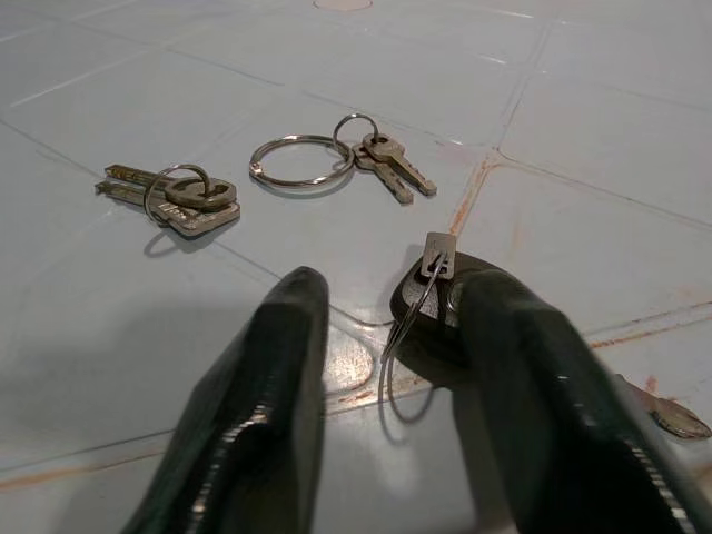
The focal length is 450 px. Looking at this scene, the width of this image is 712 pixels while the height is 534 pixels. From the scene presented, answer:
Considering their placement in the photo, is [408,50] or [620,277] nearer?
[620,277]

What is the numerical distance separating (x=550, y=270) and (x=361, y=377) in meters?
0.064

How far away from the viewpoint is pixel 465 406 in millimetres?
99

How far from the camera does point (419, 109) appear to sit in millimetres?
208

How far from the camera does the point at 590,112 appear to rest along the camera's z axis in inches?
8.11

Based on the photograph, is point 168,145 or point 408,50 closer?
point 168,145

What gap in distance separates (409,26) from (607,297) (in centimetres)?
25.4

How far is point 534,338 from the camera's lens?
7.7 cm

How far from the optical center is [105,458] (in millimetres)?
90

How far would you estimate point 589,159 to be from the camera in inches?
6.90

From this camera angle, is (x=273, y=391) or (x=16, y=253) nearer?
(x=273, y=391)

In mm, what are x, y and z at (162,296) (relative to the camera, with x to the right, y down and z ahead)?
(-53, 10, 123)

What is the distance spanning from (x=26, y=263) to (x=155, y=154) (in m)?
0.065

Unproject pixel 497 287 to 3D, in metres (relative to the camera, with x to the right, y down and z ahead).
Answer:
(0.033, 0.006, 0.103)

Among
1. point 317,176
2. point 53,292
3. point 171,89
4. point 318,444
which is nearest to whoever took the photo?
point 318,444

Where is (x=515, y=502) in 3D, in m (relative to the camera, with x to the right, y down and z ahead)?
(0.029, 0.044, 0.081)

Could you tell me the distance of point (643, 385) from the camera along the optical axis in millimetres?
102

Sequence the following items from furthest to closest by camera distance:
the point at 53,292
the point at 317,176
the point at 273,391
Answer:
the point at 317,176, the point at 53,292, the point at 273,391

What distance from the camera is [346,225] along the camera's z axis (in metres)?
0.145

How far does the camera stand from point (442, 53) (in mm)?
266

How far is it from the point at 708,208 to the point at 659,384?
84 millimetres

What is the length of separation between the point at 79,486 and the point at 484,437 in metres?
0.081

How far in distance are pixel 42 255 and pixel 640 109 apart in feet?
0.814
